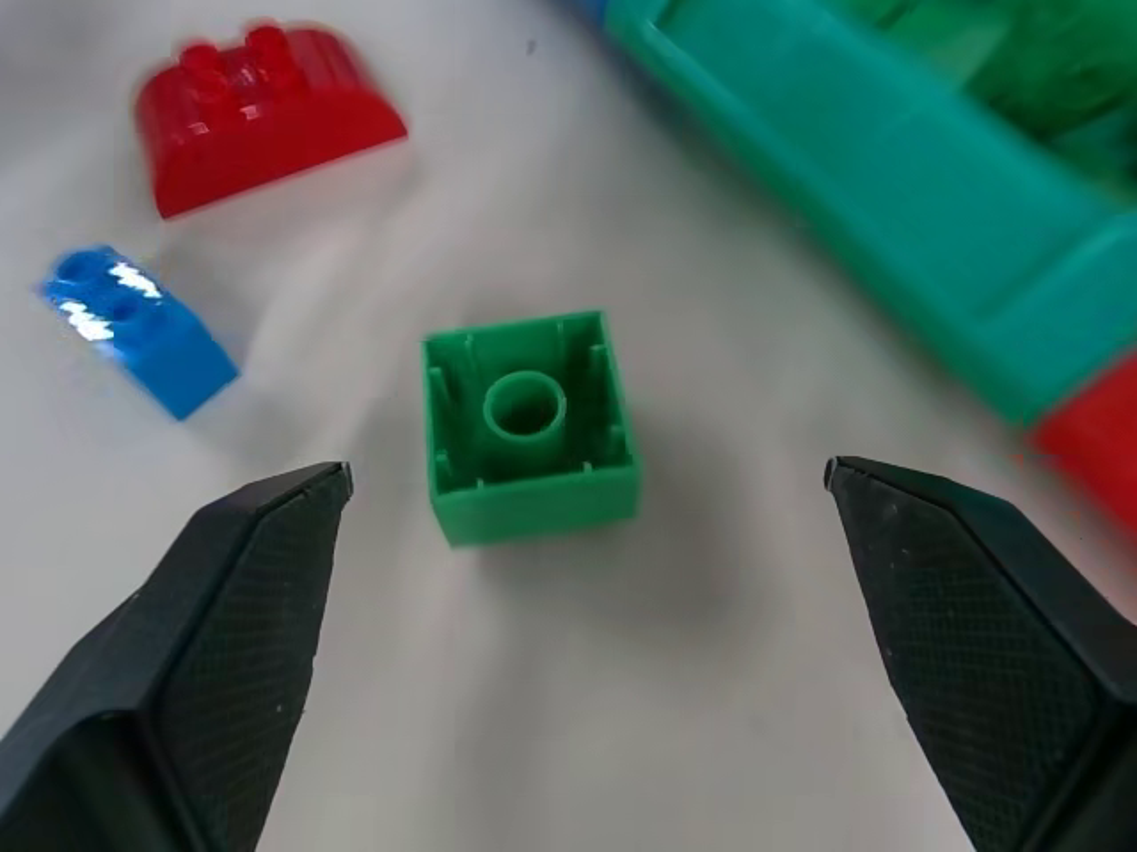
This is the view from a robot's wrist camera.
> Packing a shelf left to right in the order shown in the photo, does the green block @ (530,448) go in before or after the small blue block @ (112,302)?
after
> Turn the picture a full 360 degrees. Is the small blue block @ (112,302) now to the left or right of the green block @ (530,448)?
left
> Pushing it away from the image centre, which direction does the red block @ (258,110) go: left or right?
left
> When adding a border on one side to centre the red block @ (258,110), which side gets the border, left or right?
left
